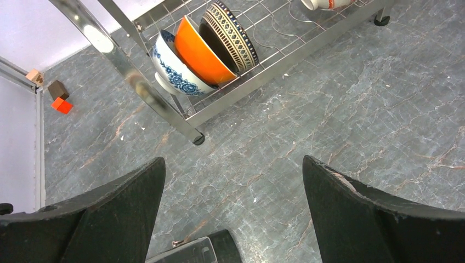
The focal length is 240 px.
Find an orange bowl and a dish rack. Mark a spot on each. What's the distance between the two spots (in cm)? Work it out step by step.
Orange bowl: at (197, 56), depth ≈ 32.1 cm
Dish rack: at (289, 30), depth ≈ 45.4 cm
Gap across the image ≈ 18.1 cm
Depth gap = 45.4 − 32.1 = 13.3 cm
Distance = √(gap across the image² + depth gap²) = √(18.1² + 13.3²) = 22.5 cm
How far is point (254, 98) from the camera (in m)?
0.415
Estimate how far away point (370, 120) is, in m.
0.348
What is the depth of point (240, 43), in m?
0.322
